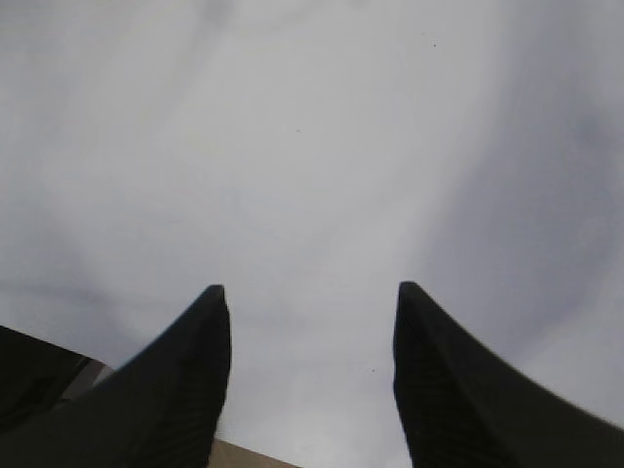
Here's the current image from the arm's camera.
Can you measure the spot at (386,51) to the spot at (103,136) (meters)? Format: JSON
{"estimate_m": 0.188}

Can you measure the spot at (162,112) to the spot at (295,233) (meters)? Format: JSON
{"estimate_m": 0.116}

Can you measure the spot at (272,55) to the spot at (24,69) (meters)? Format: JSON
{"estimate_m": 0.144}

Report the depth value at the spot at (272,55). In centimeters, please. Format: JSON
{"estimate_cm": 30.4}

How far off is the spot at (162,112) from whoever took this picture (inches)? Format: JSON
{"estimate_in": 11.7}

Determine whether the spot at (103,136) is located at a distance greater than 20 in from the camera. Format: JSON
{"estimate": false}

